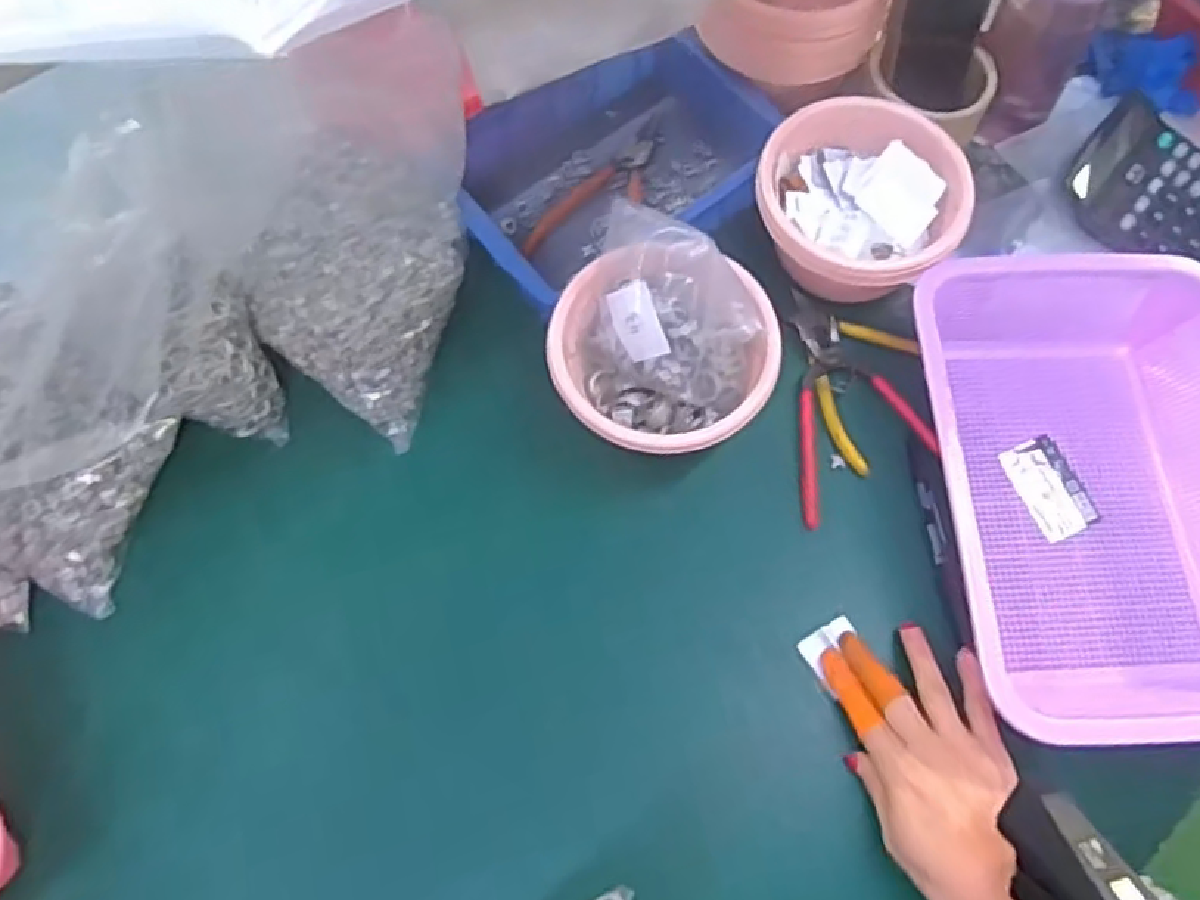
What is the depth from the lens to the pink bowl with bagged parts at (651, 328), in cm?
62.0
